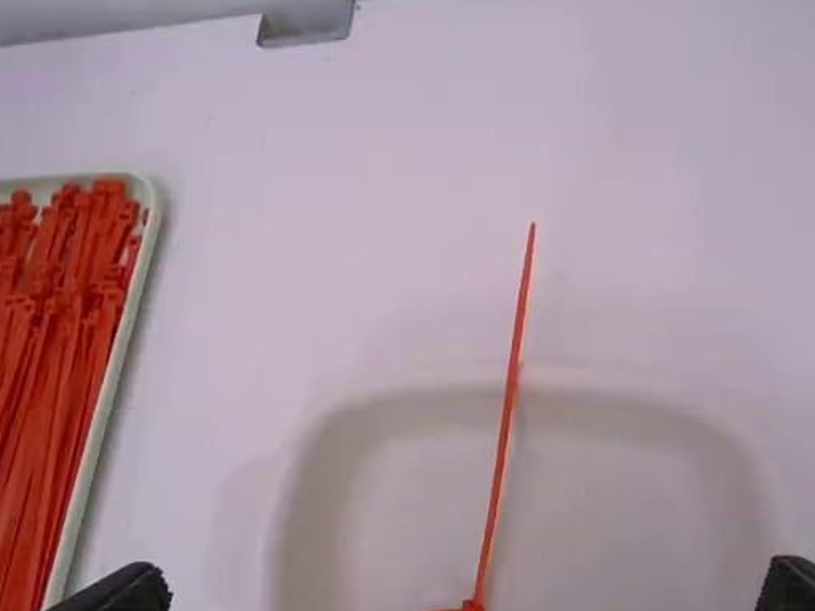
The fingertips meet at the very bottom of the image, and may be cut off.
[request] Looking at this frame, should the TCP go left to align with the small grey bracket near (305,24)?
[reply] Yes
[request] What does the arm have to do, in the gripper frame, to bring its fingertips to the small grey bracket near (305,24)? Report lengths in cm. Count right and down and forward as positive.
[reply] [-10.4, -9.6, 38.6]
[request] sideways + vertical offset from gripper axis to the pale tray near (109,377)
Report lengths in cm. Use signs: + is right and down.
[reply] [-18.4, 7.2]
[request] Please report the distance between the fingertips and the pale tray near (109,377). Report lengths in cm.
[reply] 29.1
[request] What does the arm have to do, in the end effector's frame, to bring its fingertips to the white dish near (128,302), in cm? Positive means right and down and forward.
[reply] [-18.0, 4.1, 24.2]
